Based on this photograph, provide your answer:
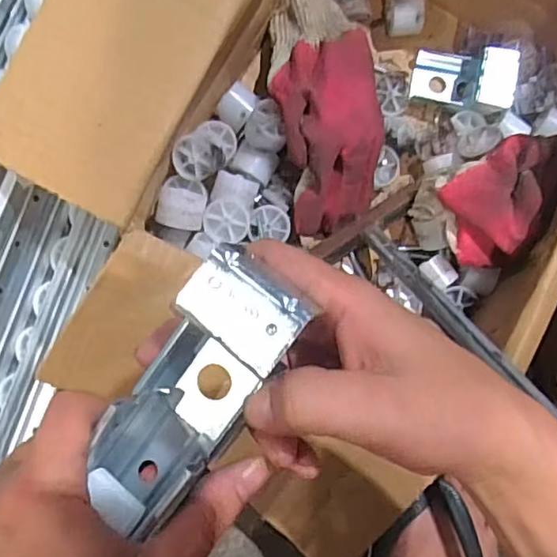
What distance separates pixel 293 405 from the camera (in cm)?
20.4

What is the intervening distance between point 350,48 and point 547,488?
345 mm

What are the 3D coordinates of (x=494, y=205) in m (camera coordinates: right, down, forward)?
(0.161, -0.054, 0.434)

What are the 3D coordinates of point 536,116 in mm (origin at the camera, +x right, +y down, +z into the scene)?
(226, -142, 509)

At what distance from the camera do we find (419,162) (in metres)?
0.503

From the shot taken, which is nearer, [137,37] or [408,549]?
[137,37]

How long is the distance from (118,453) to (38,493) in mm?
62

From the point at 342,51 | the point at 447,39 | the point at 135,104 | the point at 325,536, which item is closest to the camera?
the point at 135,104

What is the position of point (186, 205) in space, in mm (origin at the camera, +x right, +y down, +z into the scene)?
(-67, -52, 420)

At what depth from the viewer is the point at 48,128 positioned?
0.377m

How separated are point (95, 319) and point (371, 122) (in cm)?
24.7

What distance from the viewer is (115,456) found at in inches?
10.29

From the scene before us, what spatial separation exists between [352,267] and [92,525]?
327 mm

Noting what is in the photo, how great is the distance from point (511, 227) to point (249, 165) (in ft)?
0.676

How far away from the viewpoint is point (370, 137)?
0.440m

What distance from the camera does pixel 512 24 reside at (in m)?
0.505

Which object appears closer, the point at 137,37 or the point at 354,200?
the point at 137,37

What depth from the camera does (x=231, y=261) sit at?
0.711ft

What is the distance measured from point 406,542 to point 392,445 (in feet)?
0.895

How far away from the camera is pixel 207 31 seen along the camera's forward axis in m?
0.361

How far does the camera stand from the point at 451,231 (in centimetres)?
45.9

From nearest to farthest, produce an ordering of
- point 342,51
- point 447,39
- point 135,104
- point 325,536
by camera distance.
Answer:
point 135,104 < point 325,536 < point 342,51 < point 447,39

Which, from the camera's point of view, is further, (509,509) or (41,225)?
(41,225)
